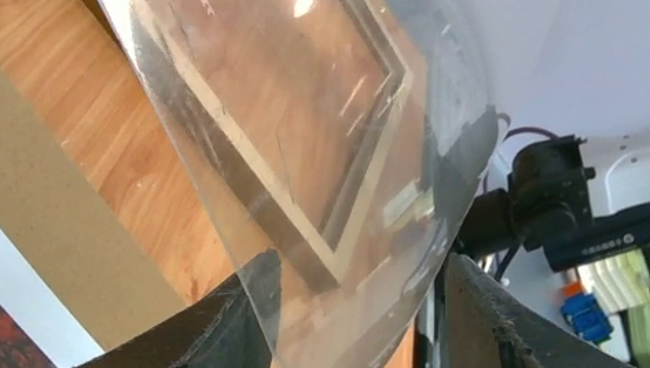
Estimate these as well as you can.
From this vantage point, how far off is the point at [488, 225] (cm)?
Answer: 58.2 cm, roughly.
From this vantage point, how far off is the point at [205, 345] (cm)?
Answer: 8.6 cm, roughly.
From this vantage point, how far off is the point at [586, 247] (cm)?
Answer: 88.8 cm, roughly.
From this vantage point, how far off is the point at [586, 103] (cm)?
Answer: 84.8 cm, roughly.
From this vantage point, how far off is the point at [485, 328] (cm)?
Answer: 9.6 cm, roughly.
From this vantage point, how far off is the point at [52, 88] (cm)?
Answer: 27.5 cm, roughly.
